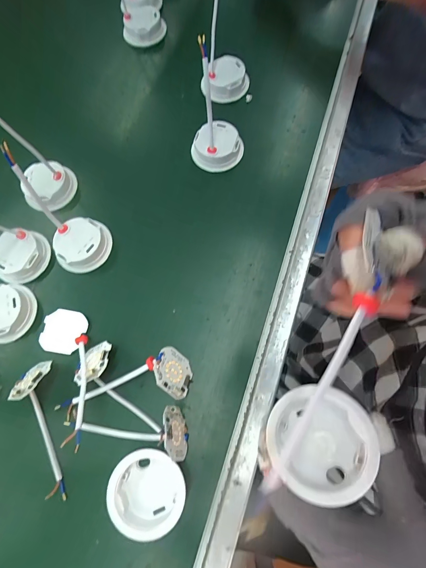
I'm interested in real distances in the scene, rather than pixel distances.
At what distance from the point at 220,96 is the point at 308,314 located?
0.367 metres

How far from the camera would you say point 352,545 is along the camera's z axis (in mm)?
182

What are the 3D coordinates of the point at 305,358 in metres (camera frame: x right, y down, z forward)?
(0.137, 0.110, 0.448)

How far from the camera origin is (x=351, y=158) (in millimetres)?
648

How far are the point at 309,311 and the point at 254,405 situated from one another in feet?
0.756

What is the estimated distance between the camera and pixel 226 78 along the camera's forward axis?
0.463 meters

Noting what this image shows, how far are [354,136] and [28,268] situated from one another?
0.630 m

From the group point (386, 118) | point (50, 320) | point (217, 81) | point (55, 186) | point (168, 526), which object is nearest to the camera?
point (168, 526)

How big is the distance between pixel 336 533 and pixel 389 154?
2.292 ft

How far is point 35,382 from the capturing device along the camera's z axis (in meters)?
0.314

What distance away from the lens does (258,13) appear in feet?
1.718

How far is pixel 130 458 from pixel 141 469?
21 mm

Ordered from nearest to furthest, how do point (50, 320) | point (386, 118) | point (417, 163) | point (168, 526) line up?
point (168, 526) < point (50, 320) < point (386, 118) < point (417, 163)

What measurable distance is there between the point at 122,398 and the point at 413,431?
31.0 cm

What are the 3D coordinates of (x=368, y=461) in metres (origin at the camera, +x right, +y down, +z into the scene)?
(0.103, 0.117, 0.200)

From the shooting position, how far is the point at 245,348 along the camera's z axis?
0.350 m

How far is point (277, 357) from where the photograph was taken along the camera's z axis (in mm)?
331

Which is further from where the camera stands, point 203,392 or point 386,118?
point 386,118

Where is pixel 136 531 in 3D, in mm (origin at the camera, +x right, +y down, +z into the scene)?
(-70, 225, 277)

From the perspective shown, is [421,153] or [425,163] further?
[425,163]

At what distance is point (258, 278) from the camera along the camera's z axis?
0.367 m

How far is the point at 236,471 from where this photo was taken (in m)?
0.298

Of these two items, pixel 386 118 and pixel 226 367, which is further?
pixel 386 118
